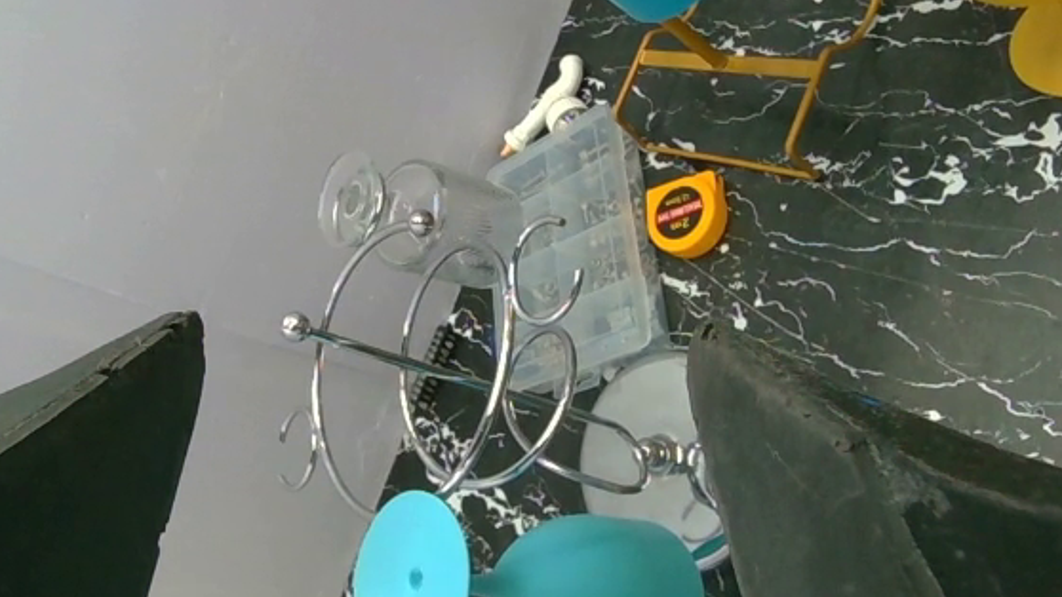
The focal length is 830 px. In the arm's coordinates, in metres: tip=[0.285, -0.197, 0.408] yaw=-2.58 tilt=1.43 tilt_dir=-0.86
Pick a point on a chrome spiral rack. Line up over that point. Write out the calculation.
Chrome spiral rack: pixel (668, 457)
Going straight down, the gripper lands at: (1045, 540)
Offset right in the picture: about -0.188 m
Offset up in the picture: about 0.067 m
Picture right, in the arm's axes = (cos(yaw), sin(yaw)) = (cos(-2.58), sin(-2.58)) = (-0.846, -0.533)
Picture up, in the arm's axes = (-sin(yaw), cos(yaw)) = (0.533, -0.846)
Move = offset right * picture right + offset up * picture up = -0.188 * (-0.846, -0.533) + 0.067 * (0.533, -0.846) = (0.195, 0.044) m
Target = tip + move = (0.285, -0.197) + (0.195, 0.044) = (0.480, -0.153) m
Length of the move = sqrt(0.195^2 + 0.044^2) = 0.200 m
Lined up before the move (within 0.02 m)? 0.200 >= 0.02, so no
